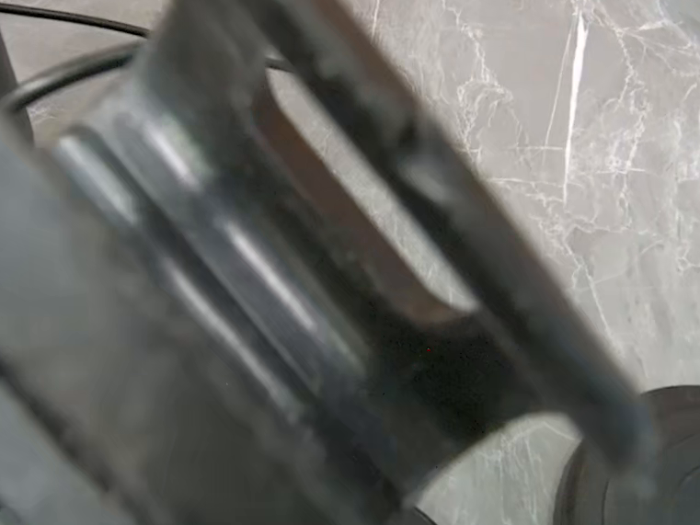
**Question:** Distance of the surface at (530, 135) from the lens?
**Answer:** 32.0 centimetres

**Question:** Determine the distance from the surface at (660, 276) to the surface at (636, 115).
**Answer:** 9.3 centimetres

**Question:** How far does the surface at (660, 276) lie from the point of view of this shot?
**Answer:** 27.0 centimetres

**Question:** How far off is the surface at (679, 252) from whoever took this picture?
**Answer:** 27.6 centimetres

